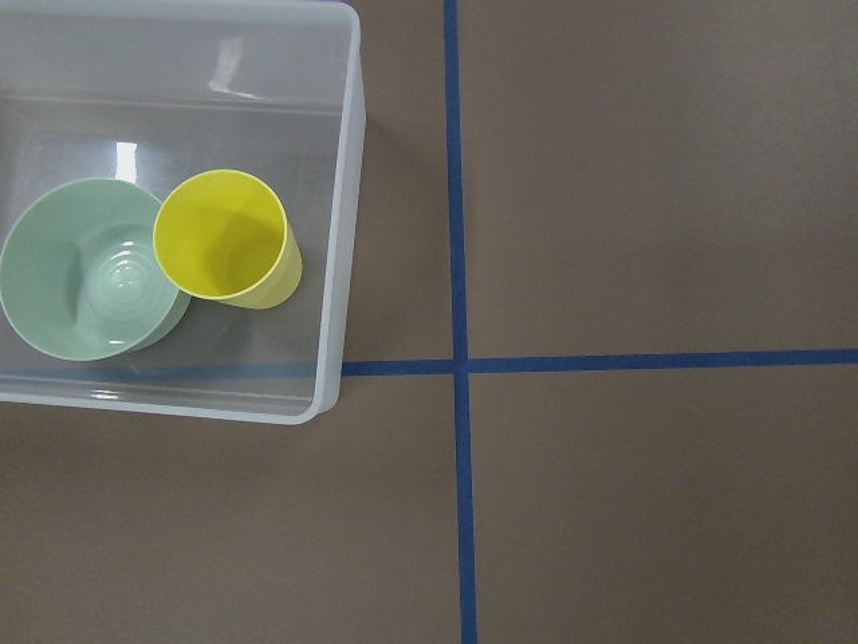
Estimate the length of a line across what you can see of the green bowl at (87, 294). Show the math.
Physical size ≈ 11.5 cm
Edge pixels: (60, 187), (113, 355)
Apparent size = √((113 − 60)² + (355 − 187)²) = 176 px
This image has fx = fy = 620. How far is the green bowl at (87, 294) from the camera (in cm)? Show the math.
Depth = focal length × physical size ÷ apparent size = 620 × 11.5 ÷ 176 = 40.5 cm
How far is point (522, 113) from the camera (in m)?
0.45
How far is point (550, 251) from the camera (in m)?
0.43
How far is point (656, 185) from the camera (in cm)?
44.0
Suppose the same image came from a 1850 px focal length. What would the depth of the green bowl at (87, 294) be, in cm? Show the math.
Depth = focal length × physical size ÷ apparent size = 1850 × 11.5 ÷ 176 = 120.9 cm
